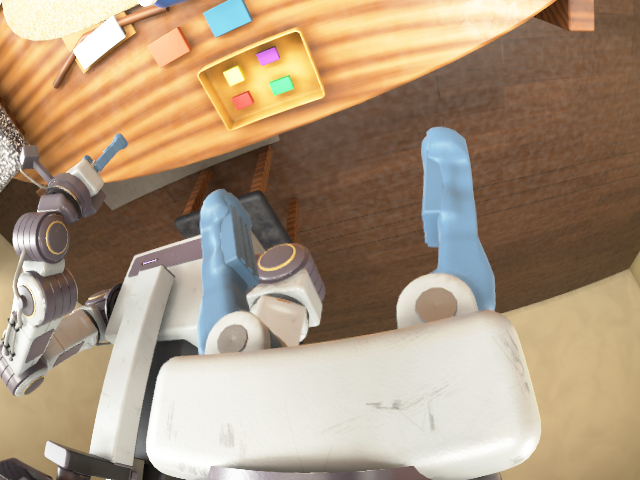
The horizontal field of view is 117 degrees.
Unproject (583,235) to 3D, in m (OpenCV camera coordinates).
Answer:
(2.348, -0.040, 2.113)

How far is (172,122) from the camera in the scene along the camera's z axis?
2.120 ft

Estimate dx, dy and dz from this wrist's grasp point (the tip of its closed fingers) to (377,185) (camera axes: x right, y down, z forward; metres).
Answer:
(0.328, -0.290, 1.651)

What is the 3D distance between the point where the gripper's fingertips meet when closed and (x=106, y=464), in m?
0.409

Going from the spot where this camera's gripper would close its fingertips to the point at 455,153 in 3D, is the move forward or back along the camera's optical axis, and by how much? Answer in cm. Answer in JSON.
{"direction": "back", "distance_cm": 2.8}

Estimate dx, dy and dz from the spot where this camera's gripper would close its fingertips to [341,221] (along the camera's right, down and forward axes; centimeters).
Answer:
(13.2, -9.3, 186.1)

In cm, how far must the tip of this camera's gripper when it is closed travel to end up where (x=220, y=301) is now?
6.3

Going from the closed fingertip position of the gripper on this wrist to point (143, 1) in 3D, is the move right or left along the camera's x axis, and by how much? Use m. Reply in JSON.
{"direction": "left", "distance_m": 0.262}

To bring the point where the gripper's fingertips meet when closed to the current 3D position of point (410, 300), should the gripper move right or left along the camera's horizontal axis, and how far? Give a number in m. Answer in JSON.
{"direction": "right", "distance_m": 0.017}

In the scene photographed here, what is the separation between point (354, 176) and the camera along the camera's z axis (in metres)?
1.724

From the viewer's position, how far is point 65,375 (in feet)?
7.736

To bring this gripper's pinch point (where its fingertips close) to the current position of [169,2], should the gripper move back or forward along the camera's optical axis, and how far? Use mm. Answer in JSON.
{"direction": "forward", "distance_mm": 244}

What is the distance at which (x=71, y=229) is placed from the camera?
6.465 ft

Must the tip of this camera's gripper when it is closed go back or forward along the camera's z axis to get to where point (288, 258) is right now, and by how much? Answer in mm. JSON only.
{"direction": "forward", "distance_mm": 307}

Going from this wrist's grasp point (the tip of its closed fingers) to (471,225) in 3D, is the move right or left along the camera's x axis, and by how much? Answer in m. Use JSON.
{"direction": "right", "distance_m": 0.036}

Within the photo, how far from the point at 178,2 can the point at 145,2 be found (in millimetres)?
98

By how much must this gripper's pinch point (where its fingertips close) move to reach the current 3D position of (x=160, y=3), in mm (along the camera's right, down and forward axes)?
(-256, -351, 233)

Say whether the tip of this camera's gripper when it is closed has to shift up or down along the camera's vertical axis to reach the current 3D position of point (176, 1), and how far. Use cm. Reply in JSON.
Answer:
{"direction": "up", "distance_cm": 37.3}
